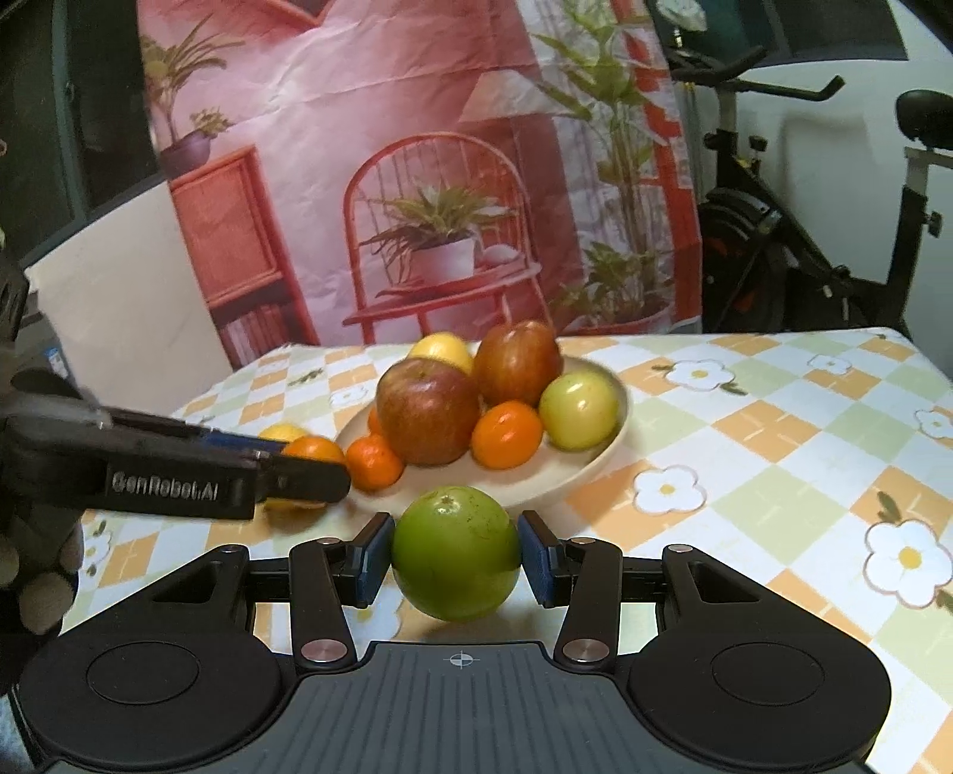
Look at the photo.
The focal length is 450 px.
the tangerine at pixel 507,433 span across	3.7cm
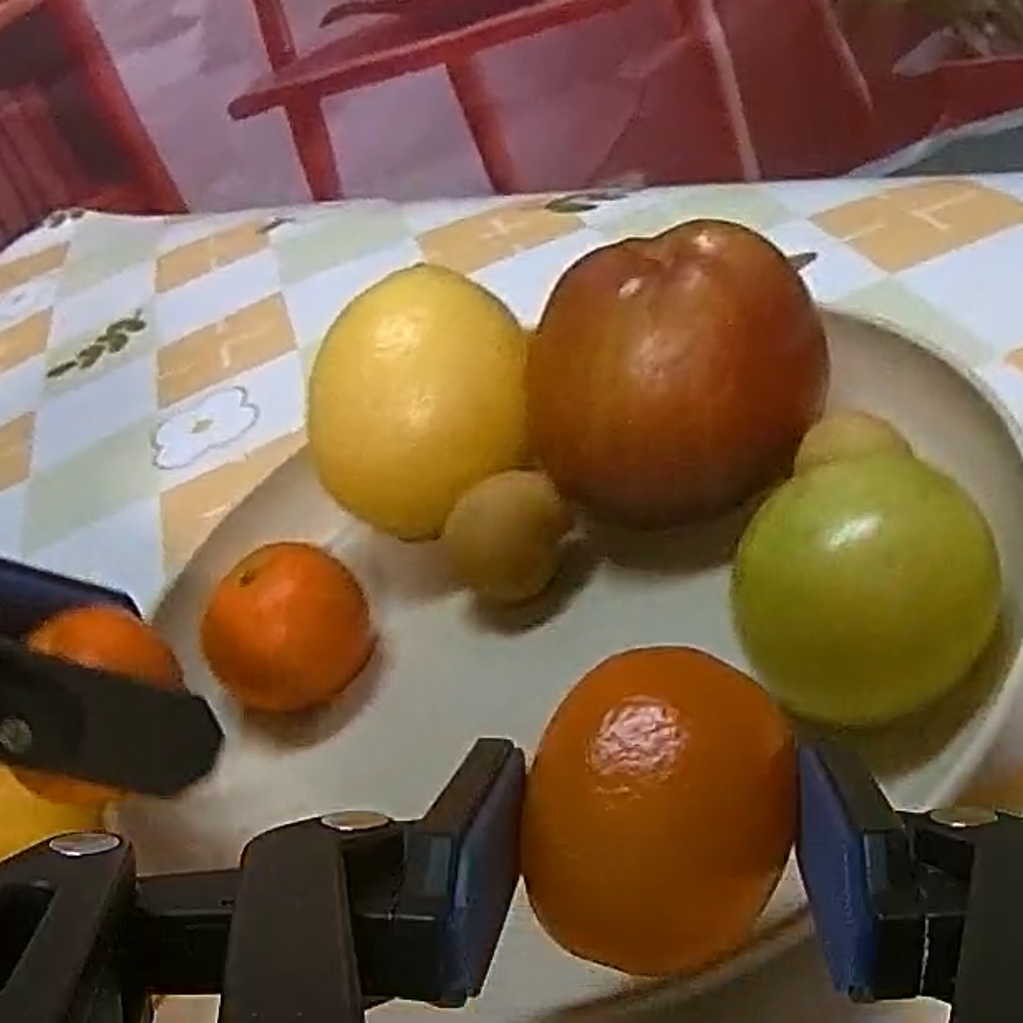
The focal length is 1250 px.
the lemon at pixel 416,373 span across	5.8cm
